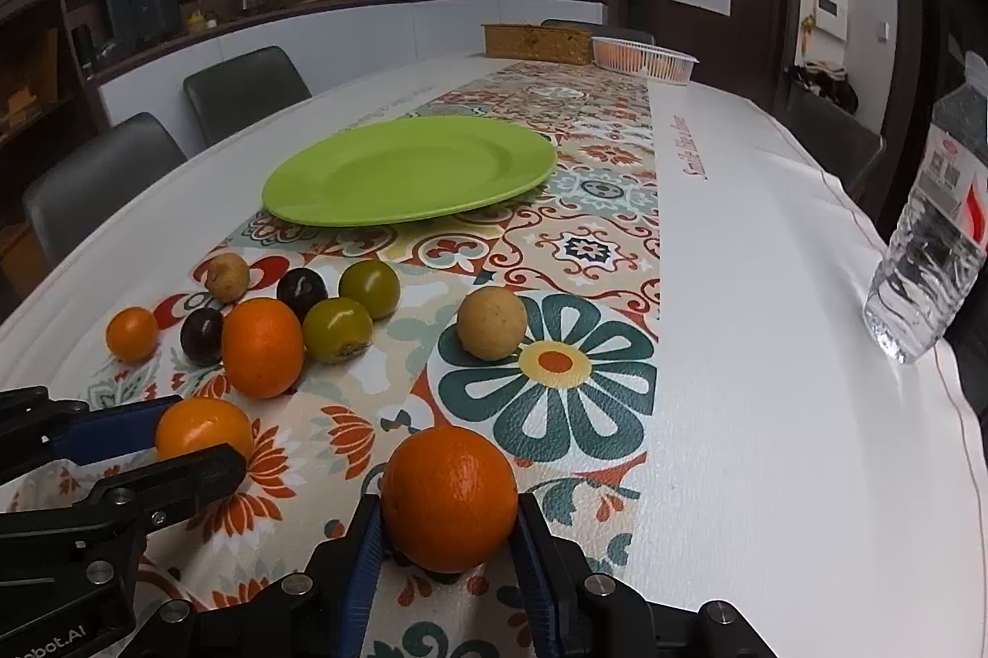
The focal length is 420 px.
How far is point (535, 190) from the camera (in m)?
0.27
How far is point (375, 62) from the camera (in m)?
1.33
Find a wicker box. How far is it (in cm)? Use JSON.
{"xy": [507, 42], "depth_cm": 75.6}
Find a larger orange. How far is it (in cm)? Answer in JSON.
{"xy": [450, 486], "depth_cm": 9.9}
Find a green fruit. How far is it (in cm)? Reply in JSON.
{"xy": [370, 283], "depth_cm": 17.5}
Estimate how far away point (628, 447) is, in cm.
14.1
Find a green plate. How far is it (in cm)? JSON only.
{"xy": [405, 169], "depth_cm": 29.4}
